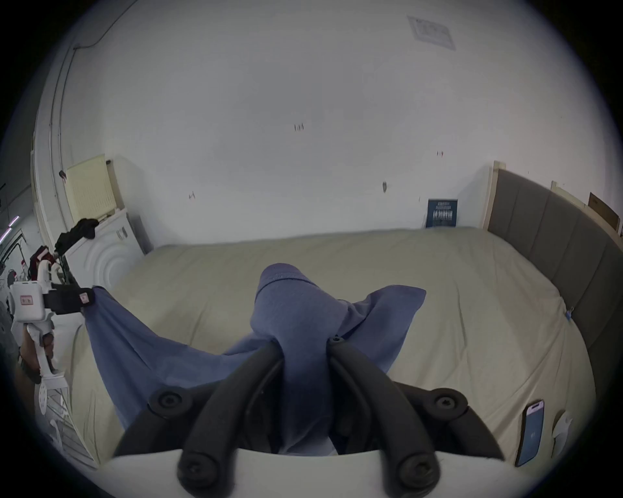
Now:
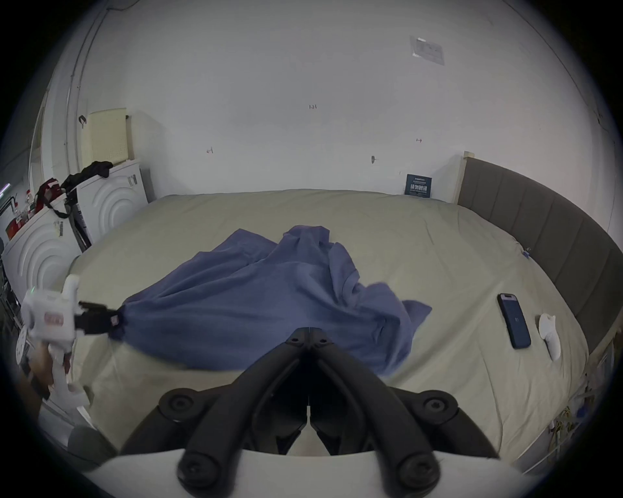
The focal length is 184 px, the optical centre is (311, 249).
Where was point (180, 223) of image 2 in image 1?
[164, 304]
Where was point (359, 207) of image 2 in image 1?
[370, 273]
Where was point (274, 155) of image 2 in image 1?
[263, 196]
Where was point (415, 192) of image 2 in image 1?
[438, 220]
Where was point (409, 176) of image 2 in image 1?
[430, 202]
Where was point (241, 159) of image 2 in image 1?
[227, 204]
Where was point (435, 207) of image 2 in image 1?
[466, 249]
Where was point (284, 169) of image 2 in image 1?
[276, 212]
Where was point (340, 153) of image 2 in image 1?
[343, 184]
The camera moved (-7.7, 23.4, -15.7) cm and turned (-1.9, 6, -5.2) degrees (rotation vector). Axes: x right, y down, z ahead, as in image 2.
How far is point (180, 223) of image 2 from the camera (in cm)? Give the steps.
In image 1: (164, 304)
Lens distortion: too large to triangulate
Depth ≈ 61.0 cm
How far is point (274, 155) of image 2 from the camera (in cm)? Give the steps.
In image 1: (263, 196)
Lens distortion: too large to triangulate
Depth ≈ 94.5 cm
